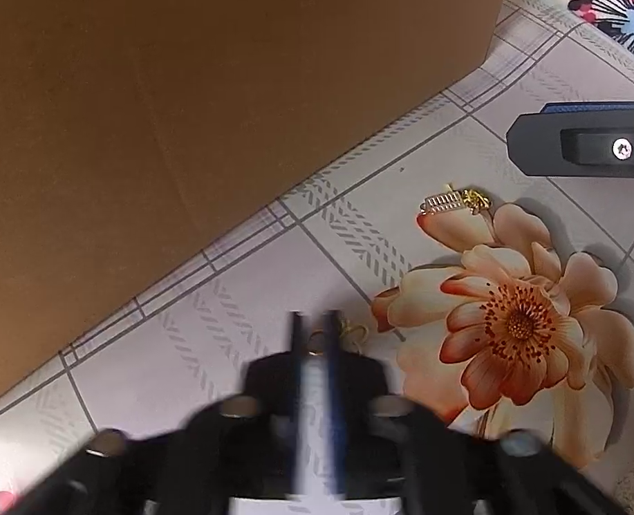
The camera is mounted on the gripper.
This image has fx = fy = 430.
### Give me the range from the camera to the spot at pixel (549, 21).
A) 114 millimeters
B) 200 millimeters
B

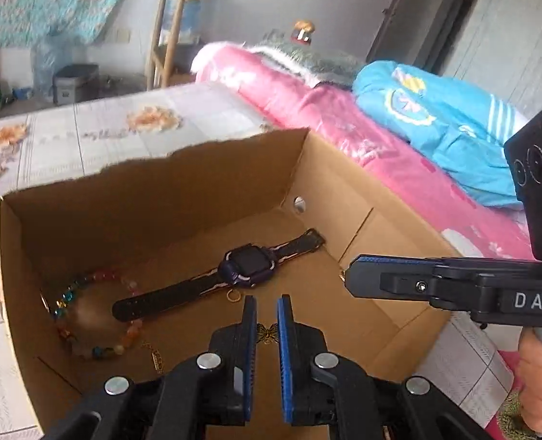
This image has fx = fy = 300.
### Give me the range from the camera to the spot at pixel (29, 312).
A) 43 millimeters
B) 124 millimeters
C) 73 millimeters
B

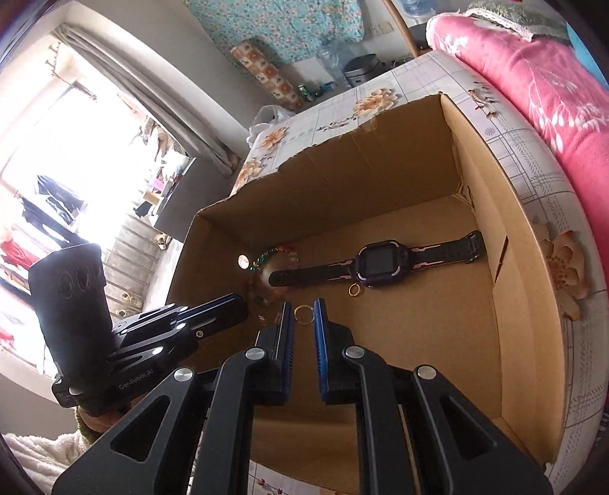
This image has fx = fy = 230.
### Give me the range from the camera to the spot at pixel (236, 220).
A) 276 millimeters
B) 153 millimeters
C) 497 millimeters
A

